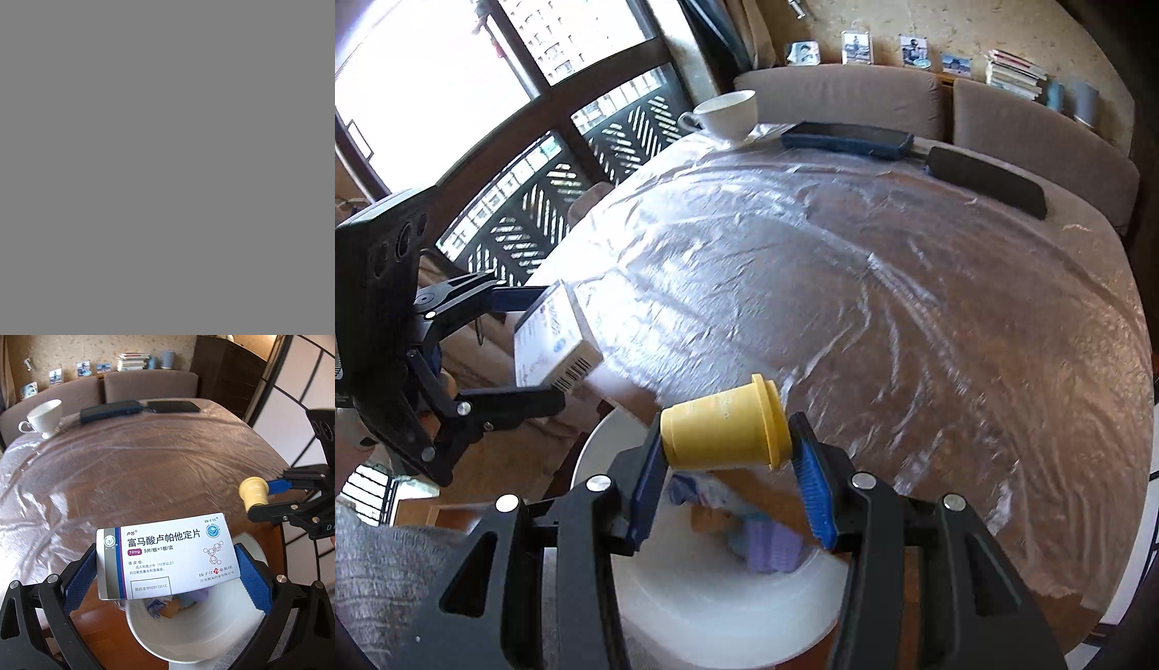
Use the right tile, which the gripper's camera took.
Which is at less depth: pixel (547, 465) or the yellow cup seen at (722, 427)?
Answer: The yellow cup seen at (722, 427)
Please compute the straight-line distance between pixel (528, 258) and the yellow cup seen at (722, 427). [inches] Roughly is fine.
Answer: 51 inches
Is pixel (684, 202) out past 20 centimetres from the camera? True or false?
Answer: True
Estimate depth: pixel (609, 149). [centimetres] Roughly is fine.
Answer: 111 centimetres
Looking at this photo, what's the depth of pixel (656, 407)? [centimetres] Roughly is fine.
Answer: 20 centimetres
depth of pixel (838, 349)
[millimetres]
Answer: 185 millimetres
